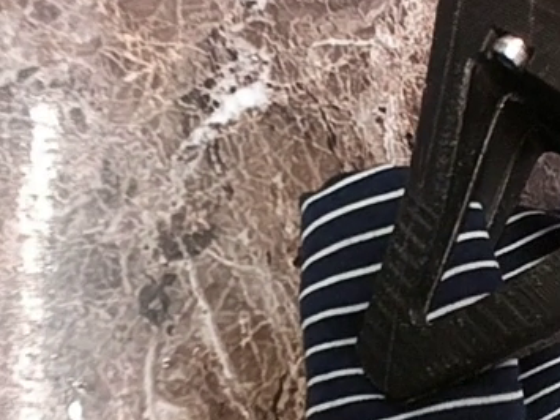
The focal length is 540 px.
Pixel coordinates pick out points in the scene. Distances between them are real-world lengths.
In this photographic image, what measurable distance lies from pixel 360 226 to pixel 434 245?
19mm

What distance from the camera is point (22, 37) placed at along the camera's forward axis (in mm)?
142

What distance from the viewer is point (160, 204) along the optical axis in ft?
0.439

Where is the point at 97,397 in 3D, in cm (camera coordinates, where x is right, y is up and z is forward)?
(-4.4, -4.4, 11.8)

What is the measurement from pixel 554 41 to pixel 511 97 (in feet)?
0.073

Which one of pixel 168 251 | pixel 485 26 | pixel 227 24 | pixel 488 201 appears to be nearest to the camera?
pixel 485 26

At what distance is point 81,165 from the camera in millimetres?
134

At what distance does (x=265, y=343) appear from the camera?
0.421ft

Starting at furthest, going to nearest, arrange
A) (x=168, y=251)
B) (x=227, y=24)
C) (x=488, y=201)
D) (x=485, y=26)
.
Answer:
1. (x=227, y=24)
2. (x=168, y=251)
3. (x=488, y=201)
4. (x=485, y=26)

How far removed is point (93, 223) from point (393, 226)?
0.075 m

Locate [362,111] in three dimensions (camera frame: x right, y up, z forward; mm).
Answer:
(23, 28, 151)

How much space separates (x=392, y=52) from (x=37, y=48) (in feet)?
0.346

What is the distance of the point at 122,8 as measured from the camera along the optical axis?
149 mm

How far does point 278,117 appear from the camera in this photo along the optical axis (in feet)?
0.480

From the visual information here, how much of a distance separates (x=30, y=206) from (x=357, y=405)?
3.65 inches

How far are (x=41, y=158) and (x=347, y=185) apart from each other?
0.080 metres

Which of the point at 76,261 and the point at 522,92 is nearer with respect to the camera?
the point at 522,92

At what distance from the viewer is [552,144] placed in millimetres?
114

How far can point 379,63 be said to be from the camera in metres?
0.157

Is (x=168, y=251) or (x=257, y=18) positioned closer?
(x=168, y=251)

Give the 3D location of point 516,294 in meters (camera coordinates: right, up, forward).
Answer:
(0.038, -0.013, 0.080)

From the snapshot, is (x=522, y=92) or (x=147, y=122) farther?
(x=147, y=122)

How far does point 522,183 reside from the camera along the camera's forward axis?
11.8cm
